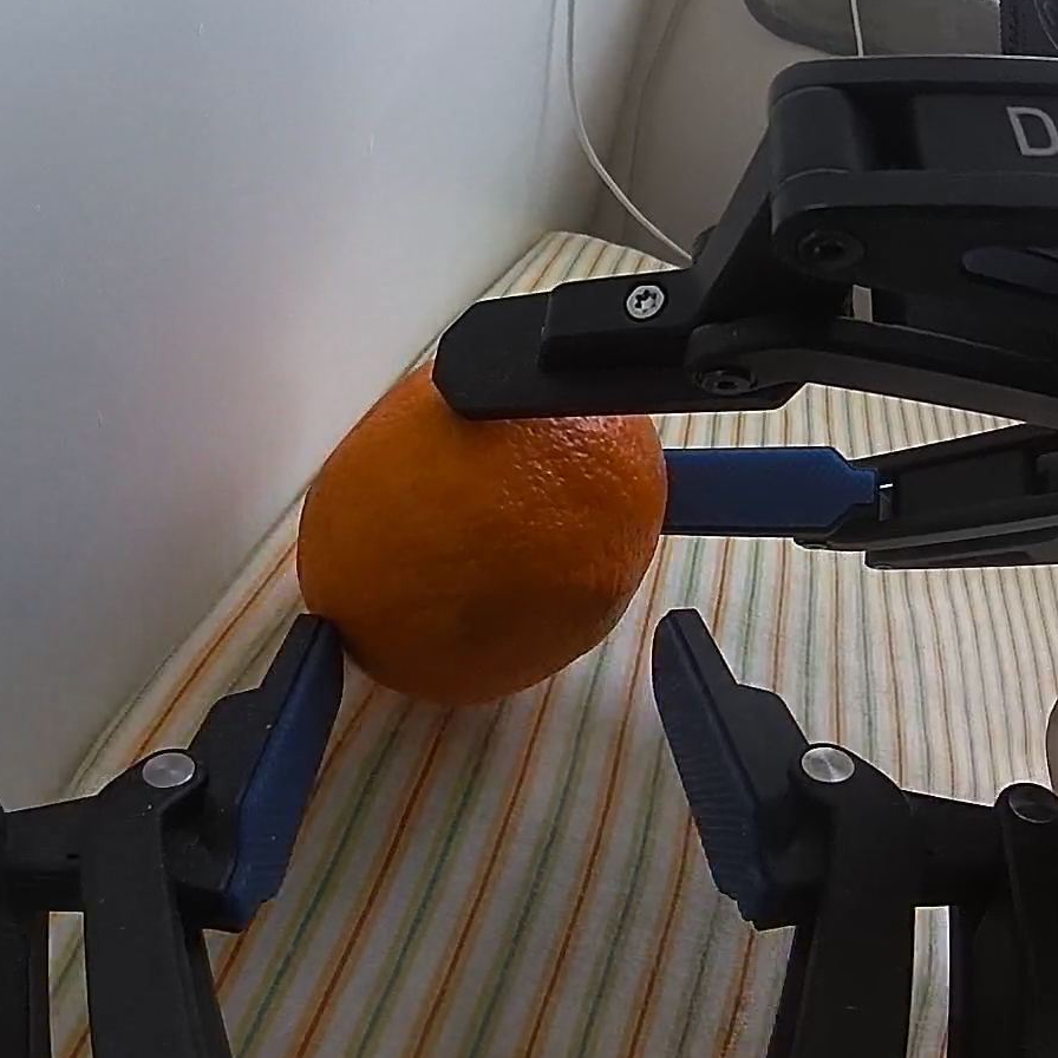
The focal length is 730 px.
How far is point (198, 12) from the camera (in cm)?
8.7
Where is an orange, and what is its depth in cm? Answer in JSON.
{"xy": [469, 557], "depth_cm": 10.4}
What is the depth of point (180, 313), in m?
0.114
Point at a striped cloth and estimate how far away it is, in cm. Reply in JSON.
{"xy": [496, 973], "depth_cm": 9.9}
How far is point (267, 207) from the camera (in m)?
0.126
